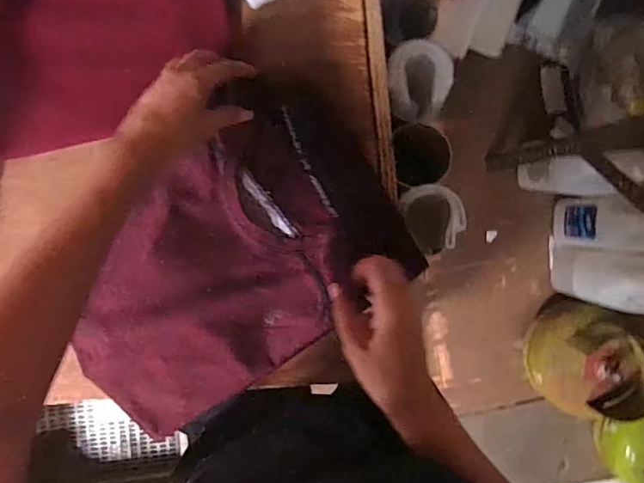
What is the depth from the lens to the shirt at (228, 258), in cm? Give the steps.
Edge pixels: (73, 348), (365, 156)
Actual size across the line of sight ≈ 34.2 cm
Apparent size = sqrt((365 - 73)^2 + (348 - 156)^2) = 349 px
Focal length ≈ 490 px
Distance from the camera = focal length * actual size / apparent size = 490 * 34.2 / 349 = 48.0 cm
